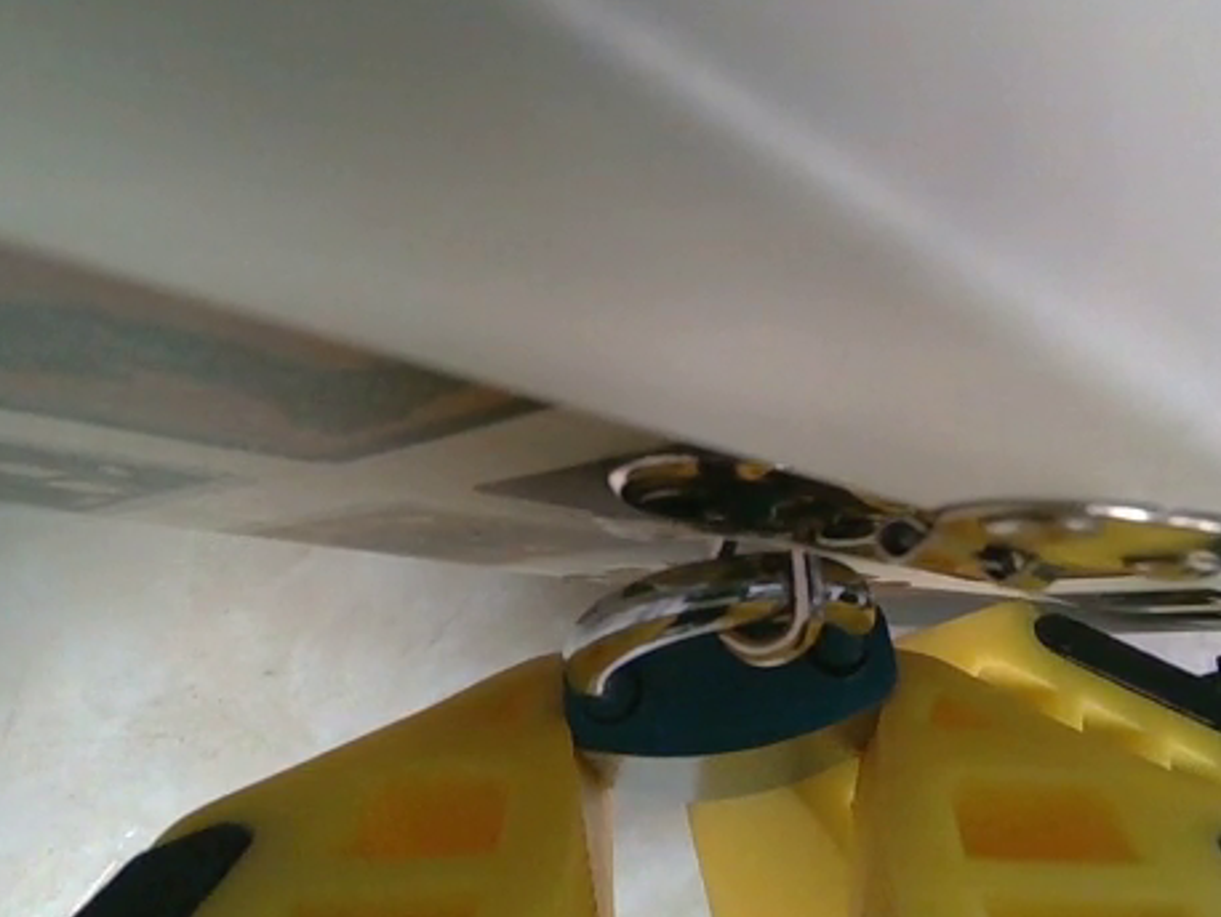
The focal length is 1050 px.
<question>From this photo, how wide is the padlock?</question>
<answer>1.4 centimeters.</answer>
<question>how big is the padlock lengthwise</question>
<answer>2.5 centimeters.</answer>
<question>What's the distance to the thin silver shackle from the camera position?</question>
<answer>7.7 centimeters.</answer>
